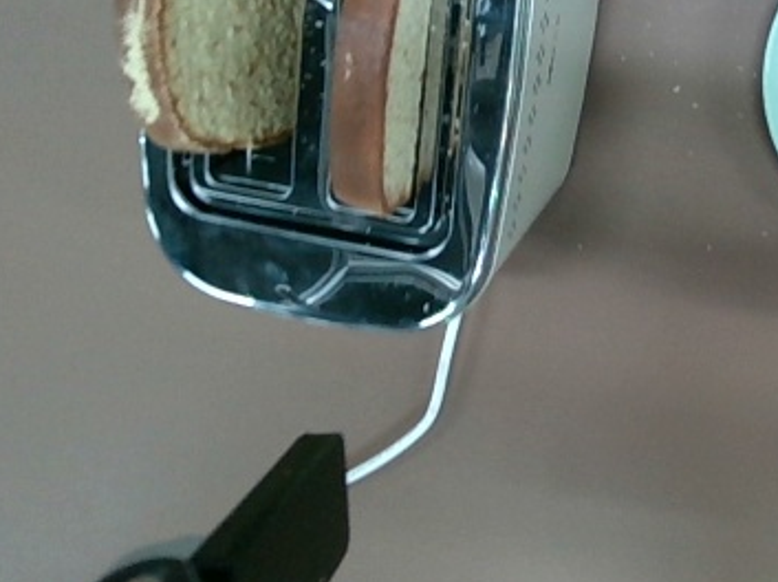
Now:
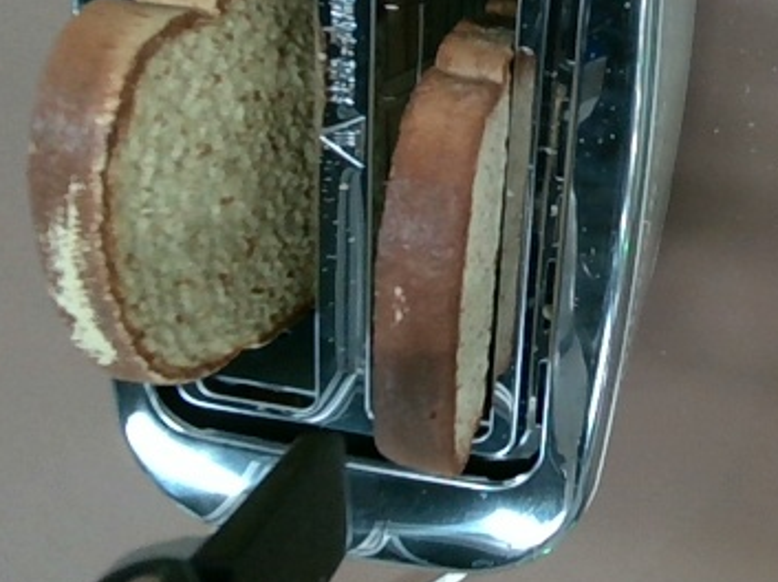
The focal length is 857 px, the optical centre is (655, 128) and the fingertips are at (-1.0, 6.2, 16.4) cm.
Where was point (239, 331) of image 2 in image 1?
[239, 128]
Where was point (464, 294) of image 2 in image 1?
[392, 68]
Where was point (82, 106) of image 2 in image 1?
out of view
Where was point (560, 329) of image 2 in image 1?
[467, 130]
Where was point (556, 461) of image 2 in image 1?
[461, 230]
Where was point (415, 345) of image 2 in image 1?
[357, 95]
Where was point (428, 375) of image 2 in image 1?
[365, 123]
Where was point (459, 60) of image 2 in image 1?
out of view
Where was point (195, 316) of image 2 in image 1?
[210, 102]
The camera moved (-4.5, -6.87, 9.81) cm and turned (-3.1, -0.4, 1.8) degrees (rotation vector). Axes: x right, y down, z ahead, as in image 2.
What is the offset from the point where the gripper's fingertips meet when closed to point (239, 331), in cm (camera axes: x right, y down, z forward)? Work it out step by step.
Same point in image 1: (239, 128)
Lens distortion: small
With the camera's turn undone = (239, 128) rotated by (3.1, 0.4, -1.8) degrees = (245, 95)
Disparity in y = 95 - 331 = -236 px
Pixels from centre = 95 - 128 = -33 px
Depth = (focal length × move down - pixels from centre × move ahead) / disparity = (857 × (-6.87) - (-33) × 9.81) / (-236) = (-5887.59 - (-323.73)) / (-236) = -5563.86 / (-236) = 23.6 cm
Right of the camera ≈ -11.6 cm
Down from the camera ≈ 5.7 cm
From the fingertips = (right, down, depth) - fingertips = (-11.6, 5.7, 23.6) - (-1.0, 6.2, 16.4) = (-10.6, -0.5, 7.2) cm
Would closing now pinch that exact spot? no
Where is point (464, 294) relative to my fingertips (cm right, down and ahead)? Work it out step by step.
Same point in image 1: (392, 68)
Lens distortion: small
With the camera's turn undone = (392, 68) rotated by (3.1, 0.4, -1.8) degrees = (395, 30)
Disparity in y = 30 - 294 = -264 px
Pixels from centre = 30 - 128 = -98 px
Depth = (focal length × move down - pixels from centre × move ahead) / disparity = (857 × (-6.87) - (-98) × 9.81) / (-264) = (-5887.59 - (-961.38)) / (-264) = -4926.21 / (-264) = 18.7 cm
Right of the camera = (x - centre x) × depth / focal length = (464 - 655) × 18.7 / 857 = -4.2 cm
Down from the camera = (y - centre y) × depth / focal length = (294 - 128) × 18.7 / 857 = 3.6 cm
From the fingertips = (right, down, depth) - fingertips = (-4.2, 3.6, 18.7) - (-1.0, 6.2, 16.4) = (-3.2, -2.6, 2.3) cm
Would closing now pinch that exact spot? no
